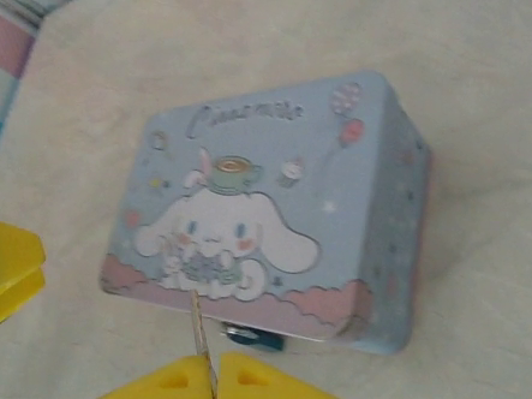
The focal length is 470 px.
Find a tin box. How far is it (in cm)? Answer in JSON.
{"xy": [272, 178], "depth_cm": 24.1}
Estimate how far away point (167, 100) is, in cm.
46.1
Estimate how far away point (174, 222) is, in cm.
27.8
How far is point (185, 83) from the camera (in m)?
0.45
